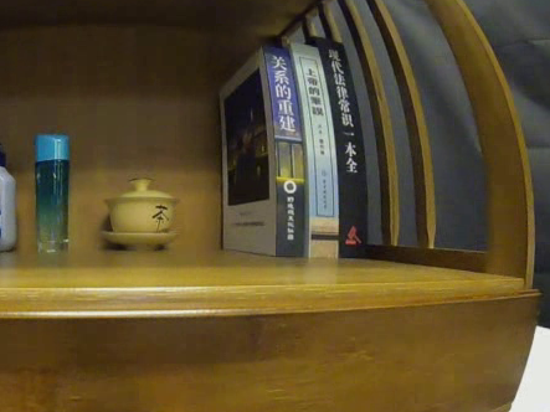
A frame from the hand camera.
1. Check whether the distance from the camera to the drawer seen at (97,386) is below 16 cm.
yes
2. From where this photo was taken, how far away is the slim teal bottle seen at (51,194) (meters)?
~0.392 m
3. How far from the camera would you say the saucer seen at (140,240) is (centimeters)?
~42.5 cm
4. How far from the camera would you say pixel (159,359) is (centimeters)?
~13.0 cm
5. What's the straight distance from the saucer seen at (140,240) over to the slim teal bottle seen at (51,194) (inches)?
~4.5 in
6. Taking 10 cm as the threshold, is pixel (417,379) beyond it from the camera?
yes
